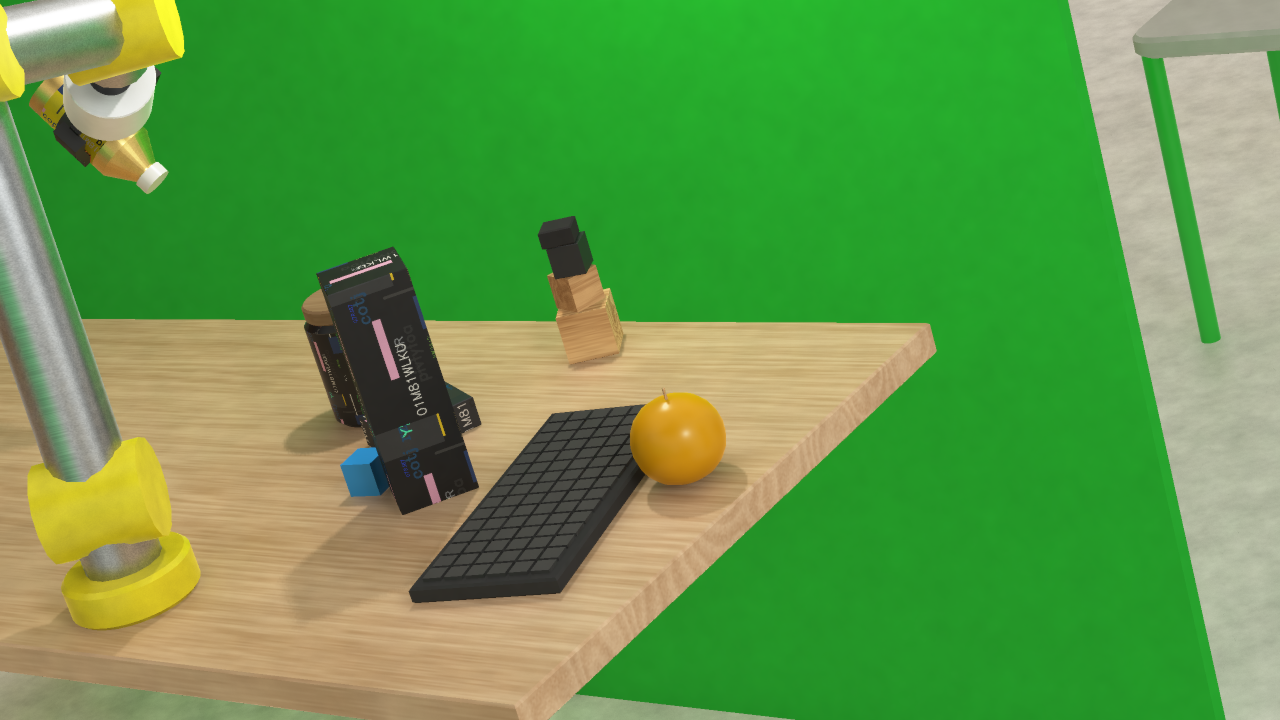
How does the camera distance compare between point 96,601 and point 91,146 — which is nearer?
point 96,601

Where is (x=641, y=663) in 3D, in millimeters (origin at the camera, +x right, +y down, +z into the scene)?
(2, 367, 3189)

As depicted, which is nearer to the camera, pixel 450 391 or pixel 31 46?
pixel 31 46

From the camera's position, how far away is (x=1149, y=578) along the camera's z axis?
2.691 m

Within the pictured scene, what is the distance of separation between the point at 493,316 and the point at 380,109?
27.2 cm

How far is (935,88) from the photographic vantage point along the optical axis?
2563 mm

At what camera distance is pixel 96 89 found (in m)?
2.363

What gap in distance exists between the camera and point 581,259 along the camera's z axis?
94.21 inches

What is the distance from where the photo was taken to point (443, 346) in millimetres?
2565

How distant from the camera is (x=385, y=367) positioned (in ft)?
7.128

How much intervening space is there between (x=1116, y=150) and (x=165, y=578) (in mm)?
2724

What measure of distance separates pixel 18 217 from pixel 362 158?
0.991m

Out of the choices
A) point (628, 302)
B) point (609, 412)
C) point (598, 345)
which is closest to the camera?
point (609, 412)

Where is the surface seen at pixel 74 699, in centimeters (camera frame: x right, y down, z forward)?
(-78.6, 47.2, 366.5)

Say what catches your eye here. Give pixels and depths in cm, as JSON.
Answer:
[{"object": "block", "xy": [577, 290], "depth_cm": 240.6}]

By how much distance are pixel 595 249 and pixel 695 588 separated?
43.5 cm

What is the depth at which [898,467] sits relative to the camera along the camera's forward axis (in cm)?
281.3

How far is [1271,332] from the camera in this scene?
145.60 inches
